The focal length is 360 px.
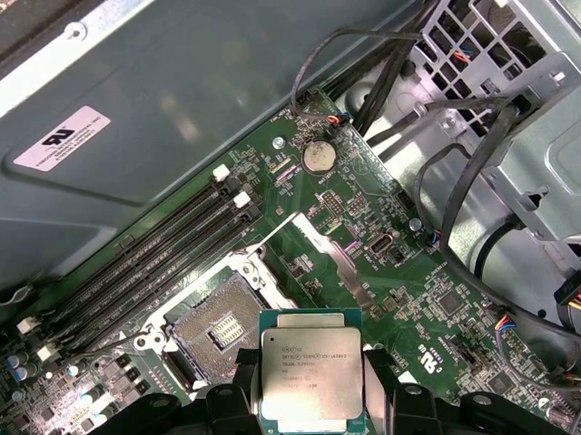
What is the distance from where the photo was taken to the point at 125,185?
0.597 feet

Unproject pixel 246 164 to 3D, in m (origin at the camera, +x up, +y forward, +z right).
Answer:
(0.037, 0.230, -0.028)

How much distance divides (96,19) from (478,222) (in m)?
0.235

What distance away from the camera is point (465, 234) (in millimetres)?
238

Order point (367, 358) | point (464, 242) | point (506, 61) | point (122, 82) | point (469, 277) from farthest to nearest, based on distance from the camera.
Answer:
point (464, 242) > point (469, 277) > point (506, 61) > point (367, 358) > point (122, 82)

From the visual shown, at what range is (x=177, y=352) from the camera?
22.3cm

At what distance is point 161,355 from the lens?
220 mm

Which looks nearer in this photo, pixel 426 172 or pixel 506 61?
pixel 506 61

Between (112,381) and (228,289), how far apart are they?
9.3 centimetres

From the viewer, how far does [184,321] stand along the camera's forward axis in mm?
223

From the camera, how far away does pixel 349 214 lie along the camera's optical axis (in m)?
0.227

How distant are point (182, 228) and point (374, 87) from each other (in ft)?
0.514

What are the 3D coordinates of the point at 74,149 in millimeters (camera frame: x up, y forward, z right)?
(27, 128, -78)

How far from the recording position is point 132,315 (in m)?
0.226

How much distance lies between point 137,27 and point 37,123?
0.144 feet

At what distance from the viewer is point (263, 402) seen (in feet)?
0.483

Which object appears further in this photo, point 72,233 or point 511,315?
point 511,315
